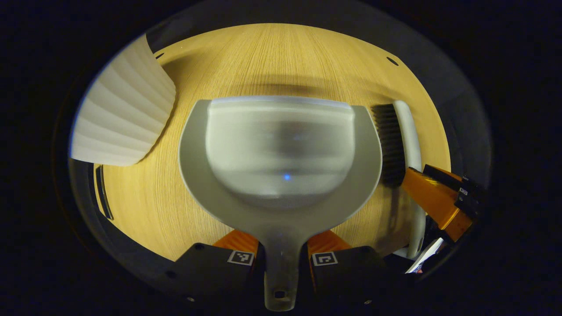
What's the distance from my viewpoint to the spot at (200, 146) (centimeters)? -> Approximately 12.7 centimeters
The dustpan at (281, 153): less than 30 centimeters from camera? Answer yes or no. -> Yes
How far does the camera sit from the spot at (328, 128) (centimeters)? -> Approximately 13.7 centimeters
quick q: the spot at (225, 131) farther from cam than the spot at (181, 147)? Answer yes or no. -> Yes
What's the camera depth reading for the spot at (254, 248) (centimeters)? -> Approximately 7.7 centimeters
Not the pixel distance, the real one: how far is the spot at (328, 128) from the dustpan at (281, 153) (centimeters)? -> Approximately 5.8 centimeters
